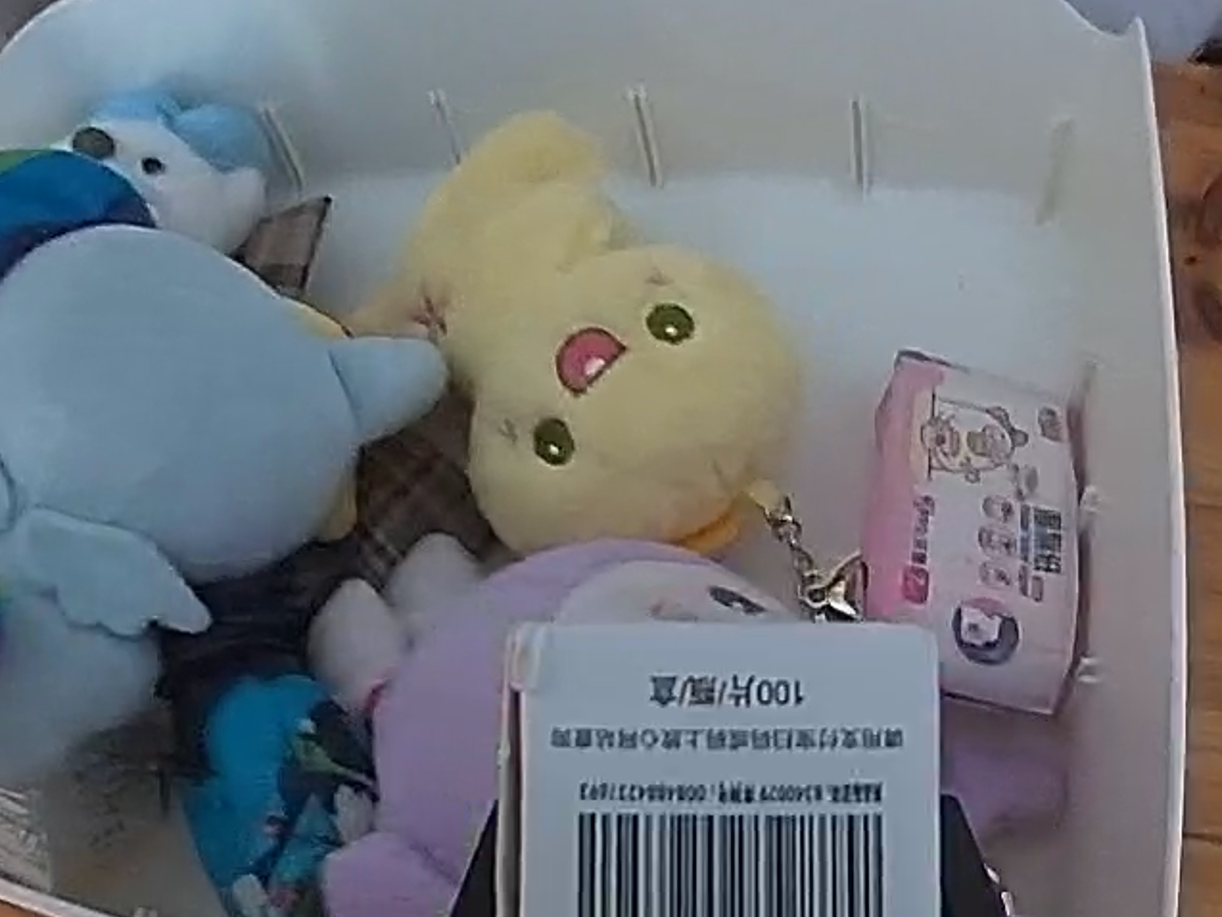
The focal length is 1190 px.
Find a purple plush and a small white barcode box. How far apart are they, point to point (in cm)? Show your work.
Purple plush: at (444, 710), depth ≈ 19.1 cm
Small white barcode box: at (722, 835), depth ≈ 9.0 cm
Offset in the image plane ≈ 4.7 cm
Depth offset = 19.1 - 9.0 = 10.1 cm
Straight-line distance = √(offset in the image plane² + depth offset²) = √(4.7² + 10.1²) = 11.1 cm
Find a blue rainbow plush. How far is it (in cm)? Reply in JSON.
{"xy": [117, 403], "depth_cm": 19.8}
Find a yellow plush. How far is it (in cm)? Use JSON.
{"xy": [616, 346], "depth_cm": 23.6}
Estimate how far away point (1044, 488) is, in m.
0.24
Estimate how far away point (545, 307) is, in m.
0.25
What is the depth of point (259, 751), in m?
0.19
